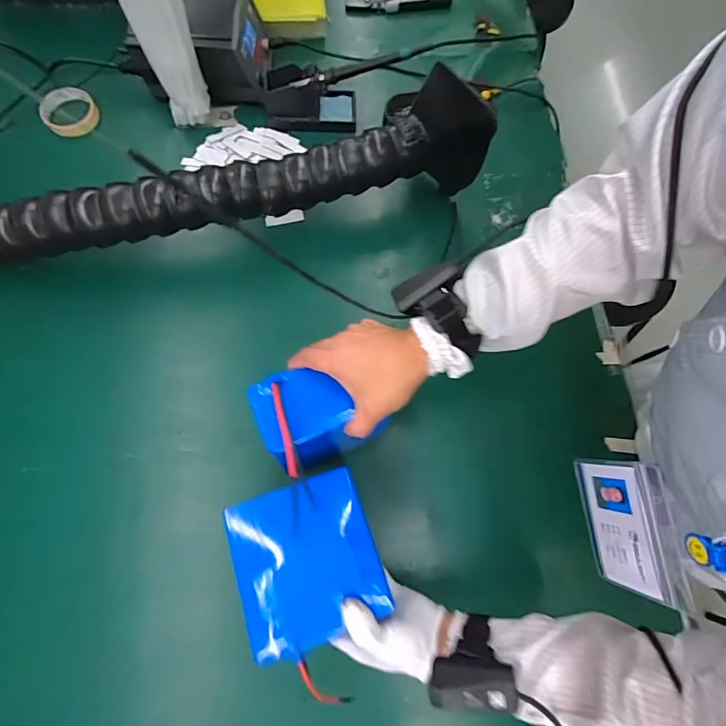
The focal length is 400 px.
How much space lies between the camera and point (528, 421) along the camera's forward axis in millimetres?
581

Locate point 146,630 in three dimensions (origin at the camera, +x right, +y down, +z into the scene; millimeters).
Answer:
(-263, 326, 491)

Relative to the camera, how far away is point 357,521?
0.420m

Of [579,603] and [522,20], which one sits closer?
[579,603]

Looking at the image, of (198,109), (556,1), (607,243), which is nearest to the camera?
(607,243)

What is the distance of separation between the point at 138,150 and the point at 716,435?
2.707 ft

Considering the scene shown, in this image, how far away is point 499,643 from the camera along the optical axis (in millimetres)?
367

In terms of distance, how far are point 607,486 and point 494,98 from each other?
2.235 ft

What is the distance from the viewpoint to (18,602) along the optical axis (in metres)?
0.522

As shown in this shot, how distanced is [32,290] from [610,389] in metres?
0.859

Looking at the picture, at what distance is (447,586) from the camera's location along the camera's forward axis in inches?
19.78

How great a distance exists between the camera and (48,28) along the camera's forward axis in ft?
2.482

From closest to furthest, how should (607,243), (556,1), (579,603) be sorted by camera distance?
(607,243)
(579,603)
(556,1)

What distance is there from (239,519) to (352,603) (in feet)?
0.463

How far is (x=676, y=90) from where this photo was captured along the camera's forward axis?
0.255 metres

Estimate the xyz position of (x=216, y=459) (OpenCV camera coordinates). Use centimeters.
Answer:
(-19.8, 13.0, 54.2)

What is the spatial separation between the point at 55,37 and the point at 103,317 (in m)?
0.597

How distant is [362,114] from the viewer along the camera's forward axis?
76.5 centimetres

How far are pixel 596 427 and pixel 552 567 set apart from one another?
0.198m

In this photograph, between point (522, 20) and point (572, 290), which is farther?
point (522, 20)

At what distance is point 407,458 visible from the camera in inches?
22.23

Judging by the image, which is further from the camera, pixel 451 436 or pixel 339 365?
pixel 451 436

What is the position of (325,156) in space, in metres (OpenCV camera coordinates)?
(-0.050, -0.277, 0.539)
